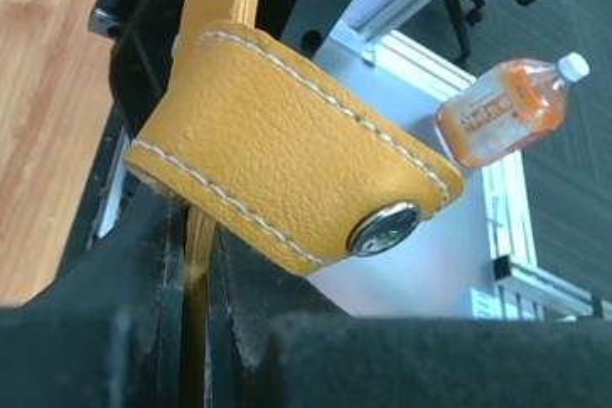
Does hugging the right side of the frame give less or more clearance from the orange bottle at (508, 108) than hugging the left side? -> less
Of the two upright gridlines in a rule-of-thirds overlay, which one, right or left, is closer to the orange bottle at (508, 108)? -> right
